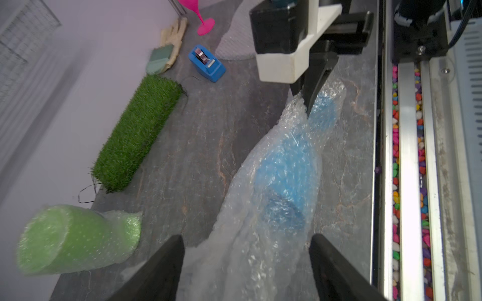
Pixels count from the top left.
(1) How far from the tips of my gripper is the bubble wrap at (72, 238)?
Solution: Approx. 32.3 centimetres
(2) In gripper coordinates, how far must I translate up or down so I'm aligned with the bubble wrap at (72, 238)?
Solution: Down by 14.8 centimetres
